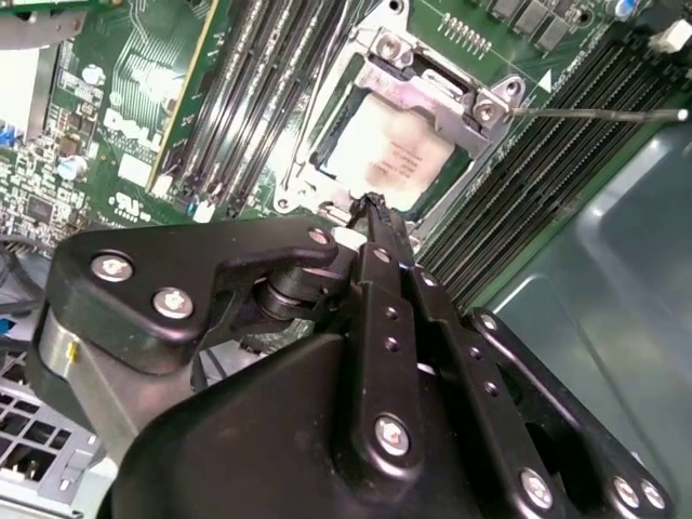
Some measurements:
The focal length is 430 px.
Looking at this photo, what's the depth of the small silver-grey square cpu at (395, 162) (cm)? 18.3 cm
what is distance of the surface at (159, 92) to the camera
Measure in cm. 17.9 cm
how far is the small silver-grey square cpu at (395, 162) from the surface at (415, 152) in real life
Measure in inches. 0.4 in
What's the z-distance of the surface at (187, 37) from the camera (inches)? 6.6 in
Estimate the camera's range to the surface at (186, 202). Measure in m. 0.188 m
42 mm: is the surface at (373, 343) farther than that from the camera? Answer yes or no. Yes
